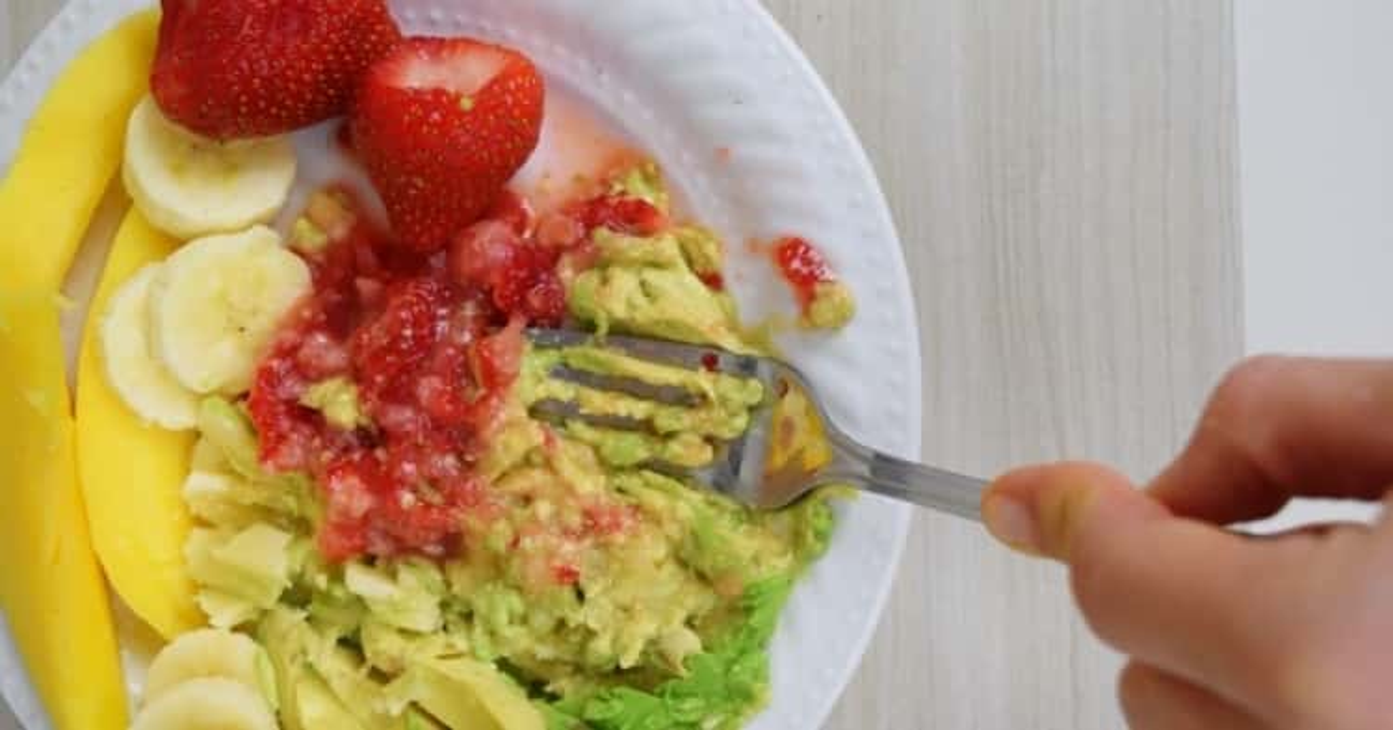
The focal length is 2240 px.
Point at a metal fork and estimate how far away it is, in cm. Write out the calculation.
Position in the image: (755, 444)
Edge pixels: (528, 333), (977, 511)
Apparent size = √((977 - 528)² + (511 - 333)²) = 483 px
Real size ≈ 8.6 cm
Depth = focal length · real size / apparent size = 2240 · 8.6 / 483 = 39.9 cm
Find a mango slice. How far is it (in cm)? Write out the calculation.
Position in the image: (134, 467)
Edge pixels: (127, 214), (160, 634)
Apparent size = √((160 - 127)² + (634 - 214)²) = 421 px
Real size ≈ 7.6 cm
Depth = focal length · real size / apparent size = 2240 · 7.6 / 421 = 40.4 cm
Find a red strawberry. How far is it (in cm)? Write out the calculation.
Position in the image: (446, 132)
Edge pixels: (398, 236), (487, 43)
Apparent size = √((487 - 398)² + (236 - 43)²) = 213 px
Real size ≈ 3.7 cm
Depth = focal length · real size / apparent size = 2240 · 3.7 / 213 = 38.9 cm
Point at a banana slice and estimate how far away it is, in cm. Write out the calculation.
Position in the image: (203, 177)
Edge pixels: (127, 160), (288, 194)
Apparent size = √((288 - 127)² + (194 - 160)²) = 165 px
Real size ≈ 3.0 cm
Depth = focal length · real size / apparent size = 2240 · 3.0 / 165 = 40.7 cm
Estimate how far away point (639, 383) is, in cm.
40.0
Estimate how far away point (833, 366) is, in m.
0.409
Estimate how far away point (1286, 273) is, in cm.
45.9
